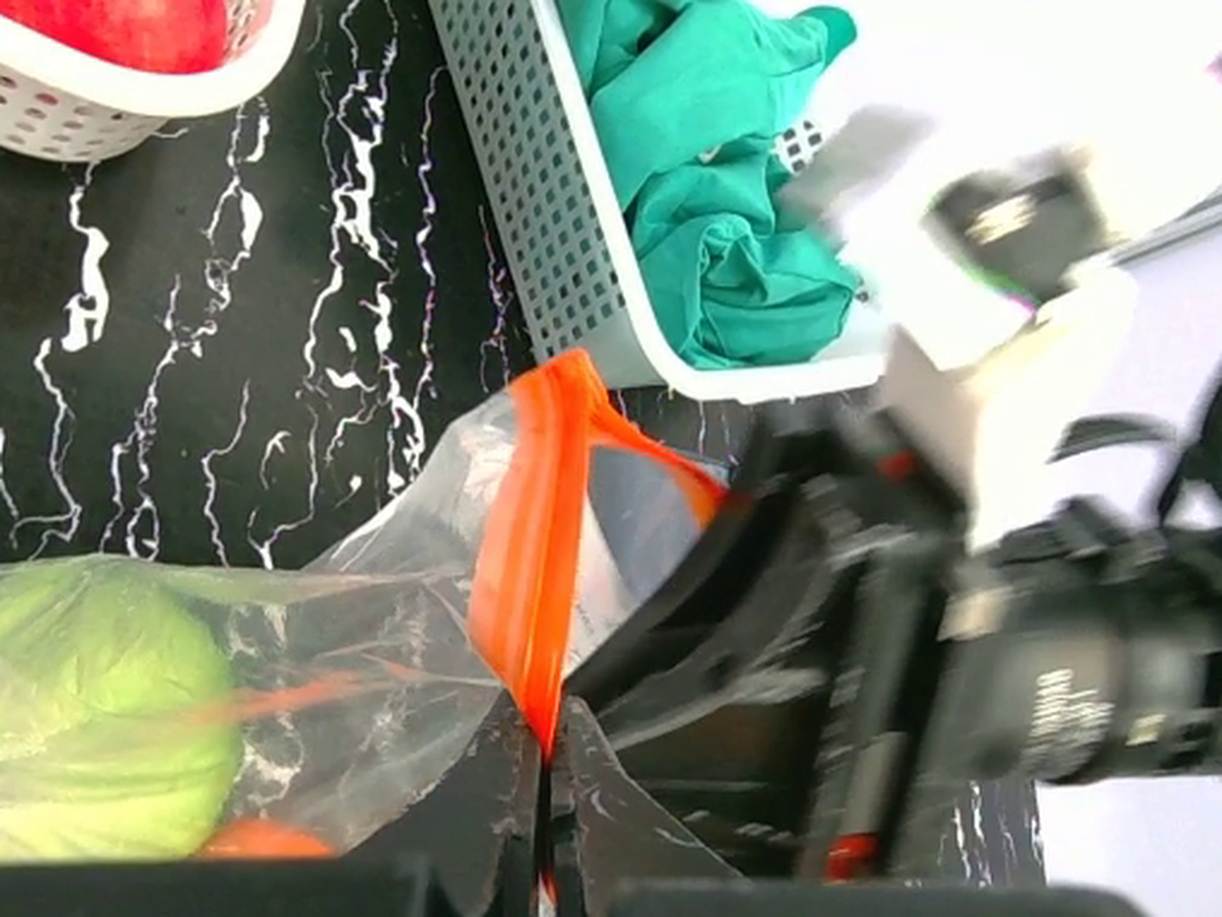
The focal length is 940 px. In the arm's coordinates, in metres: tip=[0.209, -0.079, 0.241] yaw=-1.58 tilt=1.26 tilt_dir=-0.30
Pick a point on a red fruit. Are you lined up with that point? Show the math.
Red fruit: at (162, 49)
Spot straight below the gripper: (151, 771)
Offset right in the picture ≈ -0.037 m
Offset up in the picture ≈ 0.221 m
Picture right, in the arm's axes = (cos(yaw), sin(yaw)) = (cos(-1.58), sin(-1.58)) = (-0.009, -1.000)
Picture up, in the arm's axes = (-sin(yaw), cos(yaw)) = (1.000, -0.009)
Move = offset right · picture right + offset up · picture up = -0.037 · (-0.009, -1.000) + 0.221 · (1.000, -0.009) = (0.221, 0.035) m
Target = tip + move = (0.209, -0.079) + (0.221, 0.035) = (0.430, -0.044) m
Length of the move = √(0.221² + 0.035²) = 0.224 m
Lined up (within 0.02 m)? 0.224 ≥ 0.02, so no
